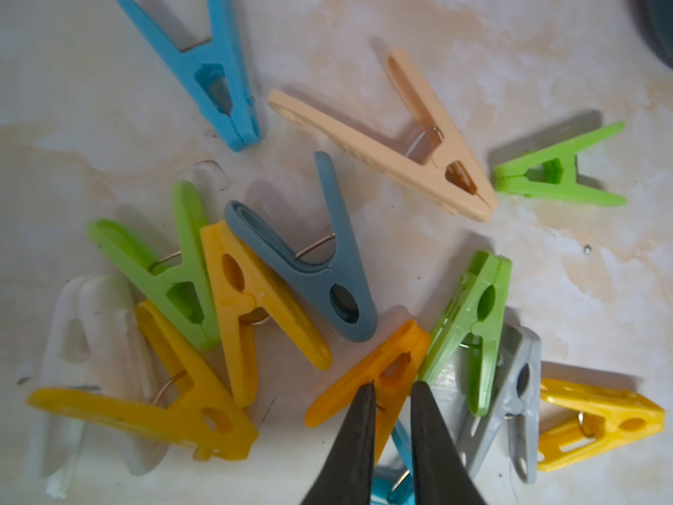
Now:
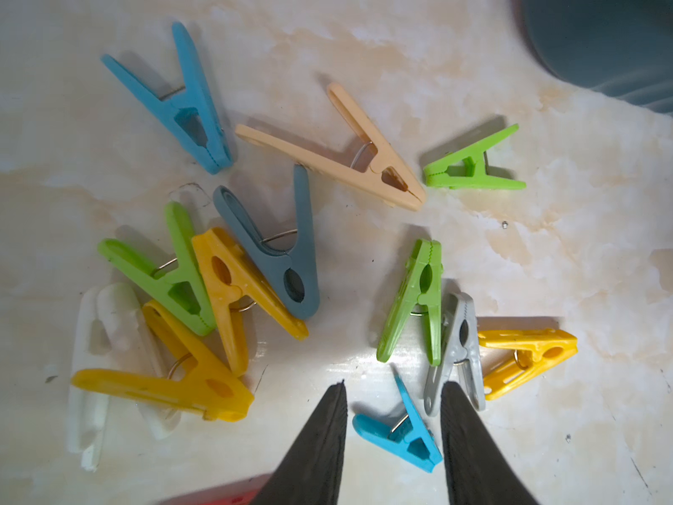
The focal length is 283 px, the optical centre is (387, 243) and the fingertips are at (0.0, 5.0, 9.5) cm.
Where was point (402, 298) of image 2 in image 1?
[453, 323]
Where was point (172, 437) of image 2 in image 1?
[157, 470]
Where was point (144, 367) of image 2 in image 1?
[129, 383]
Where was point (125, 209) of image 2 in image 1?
[127, 185]
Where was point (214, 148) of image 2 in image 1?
[240, 119]
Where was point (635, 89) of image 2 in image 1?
out of view
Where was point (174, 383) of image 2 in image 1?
[162, 411]
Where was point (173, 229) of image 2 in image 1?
[180, 215]
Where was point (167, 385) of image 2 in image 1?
[152, 413]
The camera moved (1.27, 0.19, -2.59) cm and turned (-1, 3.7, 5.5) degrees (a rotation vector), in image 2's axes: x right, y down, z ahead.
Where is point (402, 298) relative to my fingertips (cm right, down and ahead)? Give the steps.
Same point in image 1: (453, 323)
Lens distortion: small
Corrected for the turn = (453, 323) rotated by (1, -3.7, -5.5) degrees = (441, 311)
Shift in x = 441 − 402 = 39 px
Pixels from centre = 441 − 387 = 54 px
Depth = (focal length × move right − pixels from centre × move ahead) ÷ shift = (283 × 1.27 − 54 × (-2.59)) ÷ 39 = (359.41 − (-139.86)) ÷ 39 = 499.27 ÷ 39 = 12.8 cm
Right of the camera ≈ 0.7 cm
Down from the camera ≈ 2.3 cm
Offset = (right, down, depth) − fingertips = (0.7, 2.3, 12.8) − (0.0, 5.0, 9.5) = (0.7, -2.7, 3.3) cm
If I closed now, would that point be between the fingertips? no
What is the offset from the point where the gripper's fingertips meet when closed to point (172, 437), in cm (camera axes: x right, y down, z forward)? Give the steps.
Same point in image 1: (157, 470)
Lens distortion: small
Corrected for the turn = (157, 470) rotated by (1, -3.7, -5.5) degrees = (153, 497)
Shift in y = 497 − 437 = 60 px
Pixels from centre = 497 − 243 = 254 px
Depth = (focal length × move down − pixels from centre × move ahead) ÷ shift = (283 × 0.19 − 254 × (-2.59)) ÷ 60 = (53.77 − (-657.86)) ÷ 60 = 711.63 ÷ 60 = 11.9 cm
Right of the camera ≈ -9.1 cm
Down from the camera ≈ 7.7 cm
Offset = (right, down, depth) − fingertips = (-9.1, 7.7, 11.9) − (0.0, 5.0, 9.5) = (-9.1, 2.7, 2.4) cm
If I closed now, would that point be between the fingertips? no
